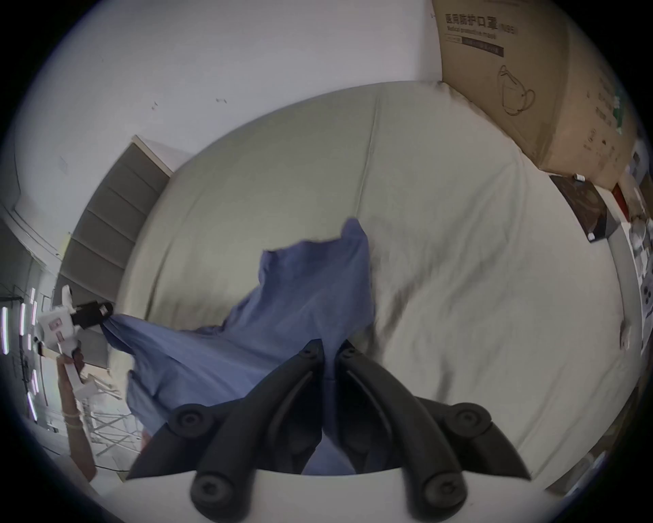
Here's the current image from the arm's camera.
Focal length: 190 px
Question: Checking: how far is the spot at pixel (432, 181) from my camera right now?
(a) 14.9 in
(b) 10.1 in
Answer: b

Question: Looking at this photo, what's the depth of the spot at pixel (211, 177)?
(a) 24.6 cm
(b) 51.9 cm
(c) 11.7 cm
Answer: b

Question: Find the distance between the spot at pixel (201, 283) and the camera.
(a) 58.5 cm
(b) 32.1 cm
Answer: b

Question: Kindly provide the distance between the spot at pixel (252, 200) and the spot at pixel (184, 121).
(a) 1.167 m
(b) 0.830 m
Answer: b

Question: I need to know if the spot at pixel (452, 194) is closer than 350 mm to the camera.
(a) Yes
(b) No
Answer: a

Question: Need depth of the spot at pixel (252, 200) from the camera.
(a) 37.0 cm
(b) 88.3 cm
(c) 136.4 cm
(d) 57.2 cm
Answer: a

